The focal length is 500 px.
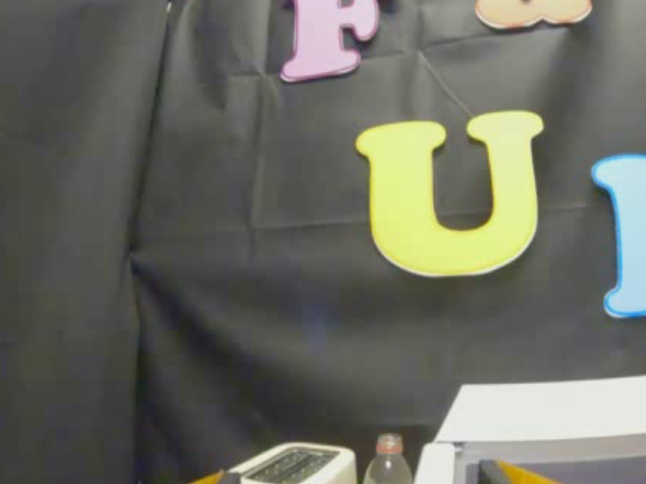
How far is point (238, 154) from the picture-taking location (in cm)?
101.8

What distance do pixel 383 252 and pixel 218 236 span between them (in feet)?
1.094

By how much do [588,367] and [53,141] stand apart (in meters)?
1.086

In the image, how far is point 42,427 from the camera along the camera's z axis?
708mm

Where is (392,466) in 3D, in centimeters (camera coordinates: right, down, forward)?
(8.6, 32.6, 56.6)

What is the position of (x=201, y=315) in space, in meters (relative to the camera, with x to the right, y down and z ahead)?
(-0.244, 0.164, 0.949)

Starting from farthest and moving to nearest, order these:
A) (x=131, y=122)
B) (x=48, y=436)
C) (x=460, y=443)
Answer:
(x=131, y=122)
(x=48, y=436)
(x=460, y=443)

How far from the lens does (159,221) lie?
1.007 meters

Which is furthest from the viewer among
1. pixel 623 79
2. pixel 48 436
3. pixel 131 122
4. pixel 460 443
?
pixel 131 122

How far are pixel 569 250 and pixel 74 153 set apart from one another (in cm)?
95.6

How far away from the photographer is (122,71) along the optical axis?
1013mm

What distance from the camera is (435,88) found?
92.9 centimetres

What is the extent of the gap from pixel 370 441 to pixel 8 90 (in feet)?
3.241

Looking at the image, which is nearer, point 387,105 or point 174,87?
point 387,105

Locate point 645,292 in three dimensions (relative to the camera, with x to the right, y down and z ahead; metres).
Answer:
(0.560, 0.097, 0.723)

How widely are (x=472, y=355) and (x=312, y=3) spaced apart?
0.976 m

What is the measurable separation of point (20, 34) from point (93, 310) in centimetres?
63.7

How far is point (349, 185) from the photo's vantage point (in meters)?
0.930

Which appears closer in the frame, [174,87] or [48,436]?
[48,436]

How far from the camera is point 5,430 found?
0.640m

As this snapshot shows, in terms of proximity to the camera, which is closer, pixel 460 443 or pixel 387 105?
pixel 460 443

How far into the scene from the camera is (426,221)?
2.847ft

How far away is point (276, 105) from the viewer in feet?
3.393
